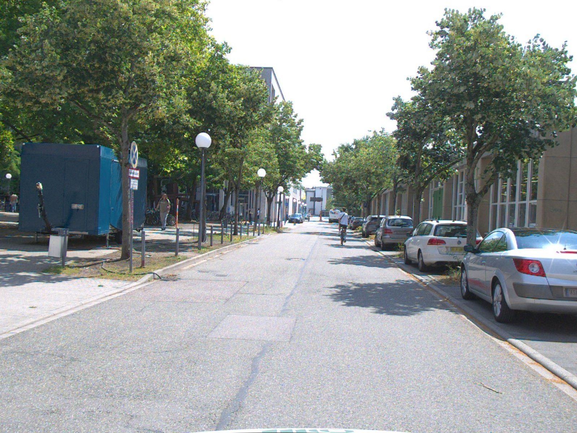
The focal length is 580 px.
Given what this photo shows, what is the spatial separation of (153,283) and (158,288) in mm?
792

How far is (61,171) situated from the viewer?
17436mm

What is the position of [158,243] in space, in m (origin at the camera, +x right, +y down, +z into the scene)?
(-5.07, 0.99, 22.71)

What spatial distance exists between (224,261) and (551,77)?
10.5m

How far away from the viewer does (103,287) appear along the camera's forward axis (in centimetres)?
1143

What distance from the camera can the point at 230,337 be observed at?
24.3 ft

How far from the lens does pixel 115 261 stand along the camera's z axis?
14874 millimetres

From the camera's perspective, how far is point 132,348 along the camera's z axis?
6686 millimetres

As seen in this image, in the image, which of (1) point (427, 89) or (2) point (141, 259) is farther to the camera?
(2) point (141, 259)

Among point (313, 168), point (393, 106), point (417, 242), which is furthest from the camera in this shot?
point (313, 168)

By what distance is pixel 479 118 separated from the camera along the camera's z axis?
1333cm

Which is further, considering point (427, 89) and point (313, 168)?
point (313, 168)

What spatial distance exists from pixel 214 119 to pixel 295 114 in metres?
30.0

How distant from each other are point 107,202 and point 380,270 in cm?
865

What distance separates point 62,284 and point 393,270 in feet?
32.3

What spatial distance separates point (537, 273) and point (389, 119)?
49.8ft

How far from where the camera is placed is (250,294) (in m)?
11.5

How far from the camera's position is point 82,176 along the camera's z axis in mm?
17434

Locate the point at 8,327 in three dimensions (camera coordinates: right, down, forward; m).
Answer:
(-3.61, 1.36, 7.45)

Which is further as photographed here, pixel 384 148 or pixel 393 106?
pixel 384 148

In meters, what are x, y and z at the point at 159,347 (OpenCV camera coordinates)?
(-1.52, 1.48, 6.88)

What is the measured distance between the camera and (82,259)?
15.2m

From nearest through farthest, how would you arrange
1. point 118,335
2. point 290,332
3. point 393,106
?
1. point 118,335
2. point 290,332
3. point 393,106
